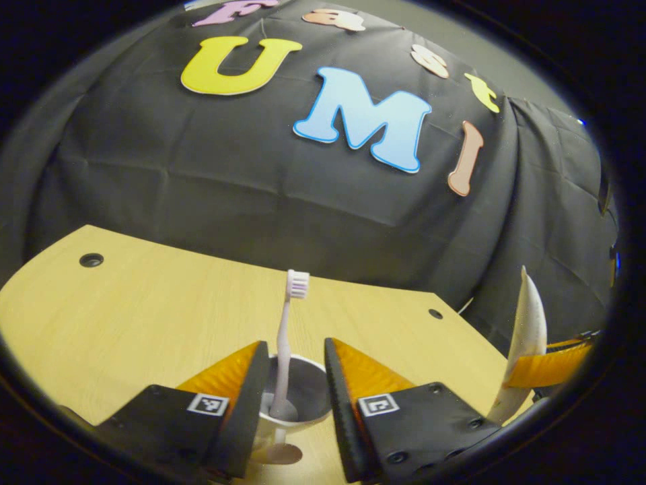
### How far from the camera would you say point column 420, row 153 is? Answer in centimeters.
61.5 centimeters.

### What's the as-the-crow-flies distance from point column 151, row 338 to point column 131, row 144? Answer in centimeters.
65.2 centimeters.

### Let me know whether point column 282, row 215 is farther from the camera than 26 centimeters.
Yes.

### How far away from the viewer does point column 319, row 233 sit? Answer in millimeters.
665 millimeters.

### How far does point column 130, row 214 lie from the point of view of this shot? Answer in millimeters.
487 millimeters.

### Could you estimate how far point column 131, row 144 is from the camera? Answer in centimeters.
39.9 centimeters.

